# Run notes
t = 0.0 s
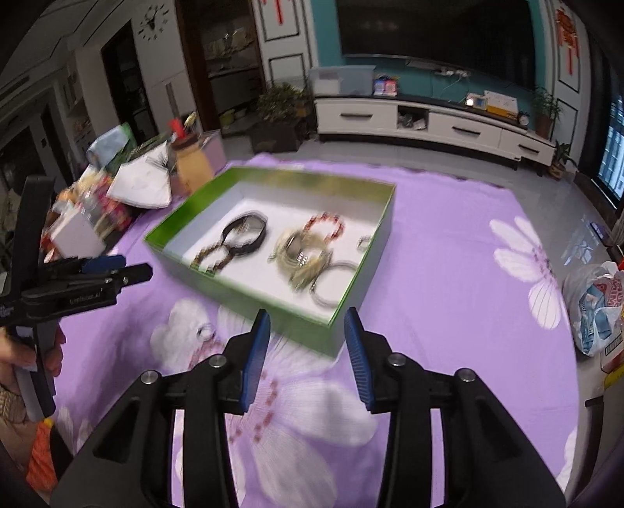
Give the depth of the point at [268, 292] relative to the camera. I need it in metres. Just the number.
0.28
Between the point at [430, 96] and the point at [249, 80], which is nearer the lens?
point at [430, 96]
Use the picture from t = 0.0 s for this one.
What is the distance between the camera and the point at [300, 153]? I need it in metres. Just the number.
1.68
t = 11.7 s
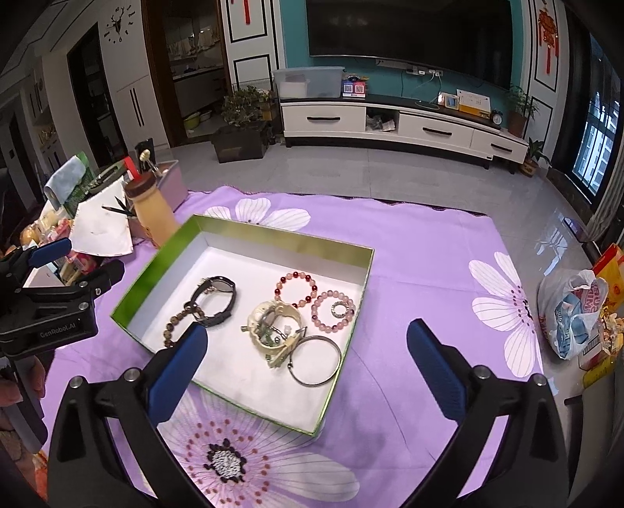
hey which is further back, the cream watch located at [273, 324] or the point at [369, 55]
point at [369, 55]
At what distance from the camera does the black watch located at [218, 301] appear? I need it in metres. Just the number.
0.32
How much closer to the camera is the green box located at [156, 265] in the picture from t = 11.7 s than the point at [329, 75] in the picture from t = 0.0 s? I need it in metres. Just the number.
1.08
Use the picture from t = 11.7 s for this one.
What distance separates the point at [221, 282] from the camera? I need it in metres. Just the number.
0.31
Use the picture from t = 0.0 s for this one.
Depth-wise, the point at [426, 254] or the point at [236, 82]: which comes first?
point at [426, 254]
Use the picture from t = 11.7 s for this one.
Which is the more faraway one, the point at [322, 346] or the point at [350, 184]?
point at [350, 184]
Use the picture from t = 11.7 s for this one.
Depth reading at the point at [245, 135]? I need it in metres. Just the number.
1.53
